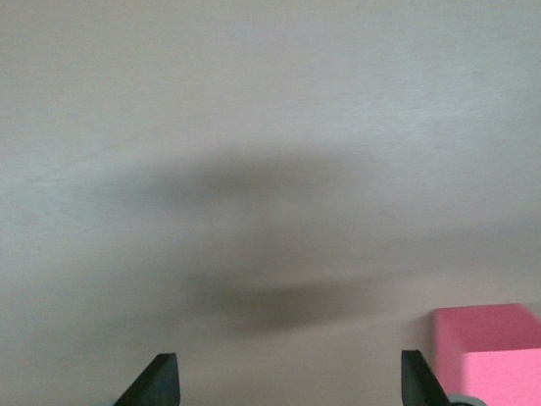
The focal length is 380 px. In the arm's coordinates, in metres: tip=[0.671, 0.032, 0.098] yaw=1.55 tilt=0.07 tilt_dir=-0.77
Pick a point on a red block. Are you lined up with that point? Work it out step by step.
Red block: at (505, 364)
Spot straight below the gripper: (305, 281)
Gap right in the picture: about 0.115 m
Gap up in the picture: about -0.029 m
Picture right, in the arm's axes = (cos(yaw), sin(yaw)) = (cos(1.55), sin(1.55)) = (0.021, 1.000)
Picture up, in the arm's axes = (-sin(yaw), cos(yaw)) = (-1.000, 0.021)
Move = gap right * picture right + gap up * picture up = 0.115 * (0.021, 1.000) + (-0.029) * (-1.000, 0.021) = (0.031, 0.114) m
Target = tip + move = (0.671, 0.032) + (0.031, 0.114) = (0.702, 0.146) m
Length of the move = sqrt(0.031^2 + 0.114^2) = 0.118 m
Lined up (within 0.02 m)? 0.118 >= 0.02, so no
